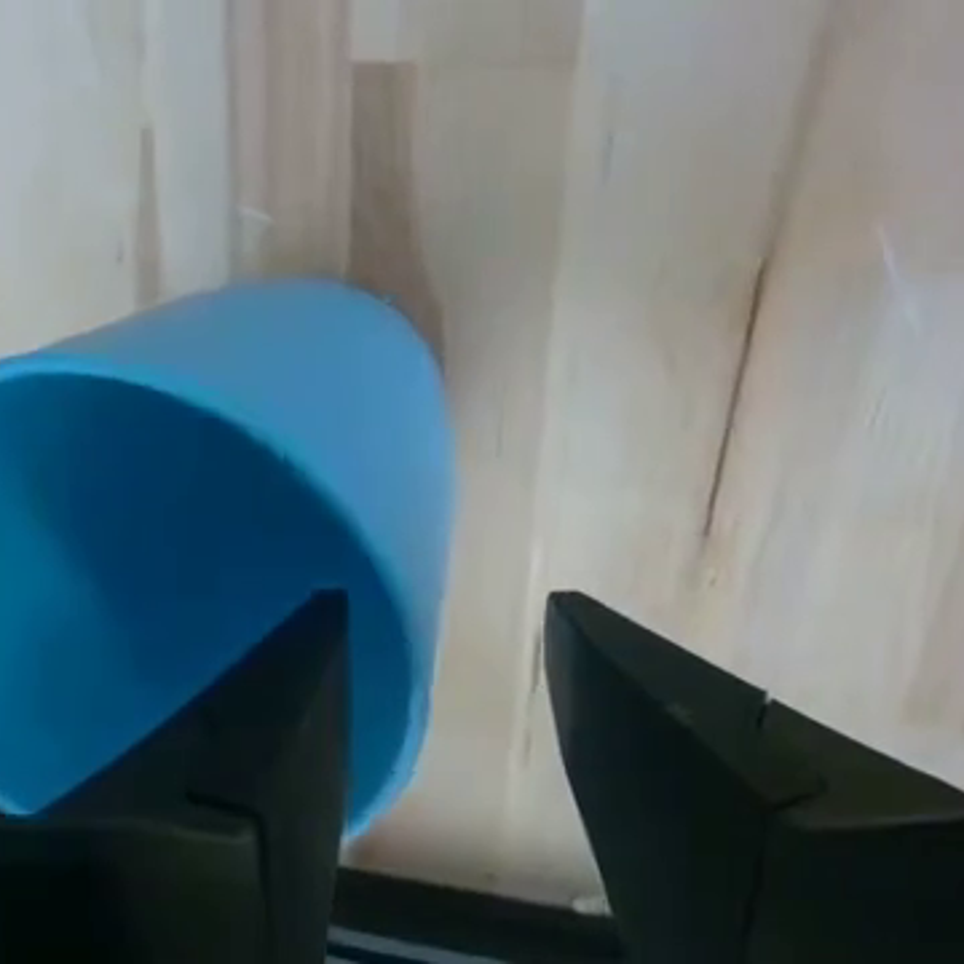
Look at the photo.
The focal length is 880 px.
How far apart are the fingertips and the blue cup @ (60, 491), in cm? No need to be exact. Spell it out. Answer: seven centimetres
